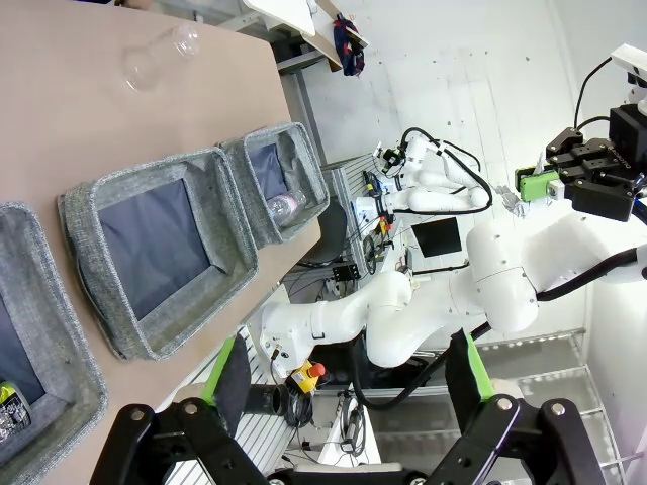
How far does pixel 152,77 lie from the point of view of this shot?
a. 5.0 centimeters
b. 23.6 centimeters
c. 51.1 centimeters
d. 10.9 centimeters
c
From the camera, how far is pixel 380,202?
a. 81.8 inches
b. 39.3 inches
a
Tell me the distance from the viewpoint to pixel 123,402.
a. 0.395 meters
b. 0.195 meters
a
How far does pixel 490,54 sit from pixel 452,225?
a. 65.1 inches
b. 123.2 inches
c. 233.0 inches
a
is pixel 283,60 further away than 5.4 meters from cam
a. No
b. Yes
a
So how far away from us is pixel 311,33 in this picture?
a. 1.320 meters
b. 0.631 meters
a
